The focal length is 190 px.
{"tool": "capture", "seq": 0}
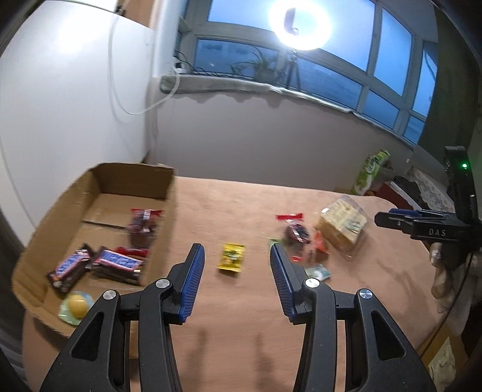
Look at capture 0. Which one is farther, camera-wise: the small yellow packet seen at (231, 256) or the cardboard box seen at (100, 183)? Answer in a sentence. Comparing the small yellow packet seen at (231, 256) with the cardboard box seen at (100, 183), the object at greater depth is the cardboard box.
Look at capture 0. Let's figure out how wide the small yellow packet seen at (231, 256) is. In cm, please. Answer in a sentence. The real-world width of the small yellow packet seen at (231, 256) is close to 2.9 cm.
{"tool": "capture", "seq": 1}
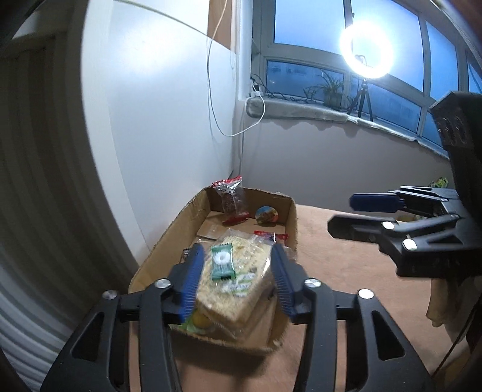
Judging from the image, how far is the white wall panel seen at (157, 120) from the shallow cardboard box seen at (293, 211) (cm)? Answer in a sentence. The actual distance between the white wall panel seen at (157, 120) and the shallow cardboard box seen at (293, 211) is close to 26.4 cm.
